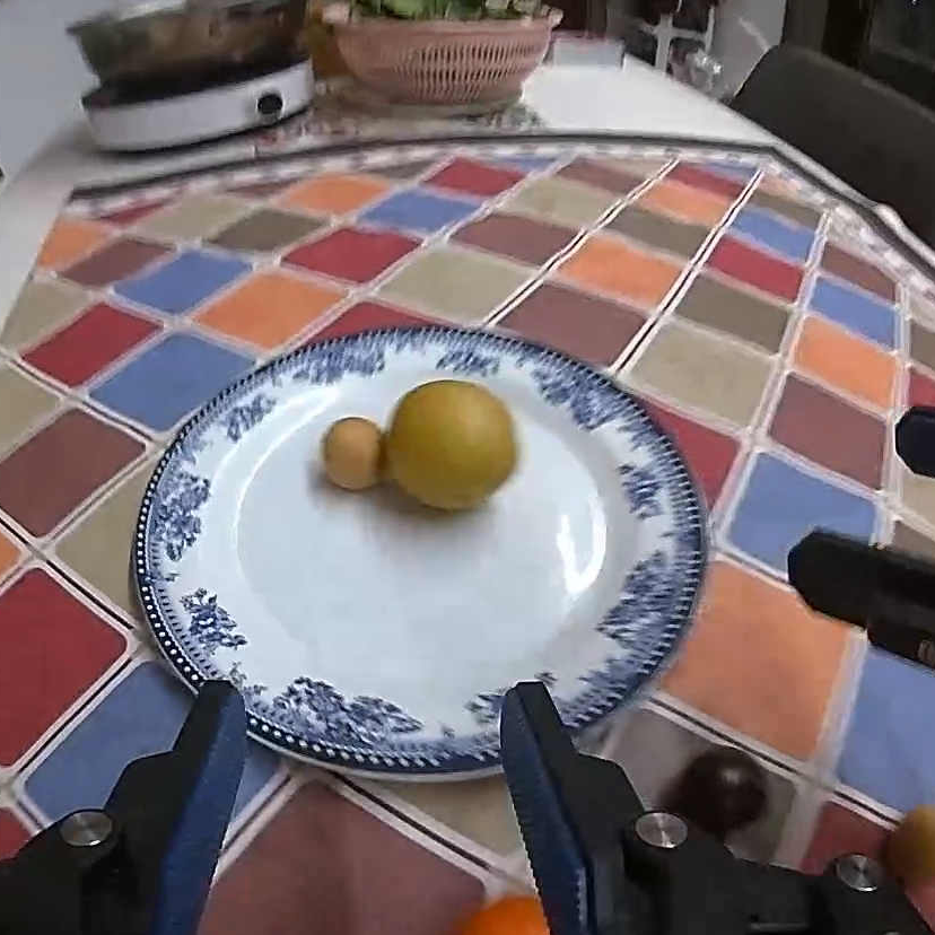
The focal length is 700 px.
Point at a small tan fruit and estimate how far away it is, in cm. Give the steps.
Position in the image: (352, 454)
Opposite edges: (352, 417), (352, 491)
Span in the image = 491 - 417 = 74 px
Actual span ≈ 2.9 cm
Depth = focal length × actual span / span in the image = 700 × 2.9 / 74 = 27.4 cm
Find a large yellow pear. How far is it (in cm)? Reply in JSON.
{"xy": [451, 445], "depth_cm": 24.2}
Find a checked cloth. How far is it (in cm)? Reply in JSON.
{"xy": [775, 298], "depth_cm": 37.4}
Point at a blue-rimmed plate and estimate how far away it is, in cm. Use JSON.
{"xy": [200, 626], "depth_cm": 23.1}
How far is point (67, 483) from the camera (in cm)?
29.7
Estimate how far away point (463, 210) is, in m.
0.45
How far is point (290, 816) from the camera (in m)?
0.20
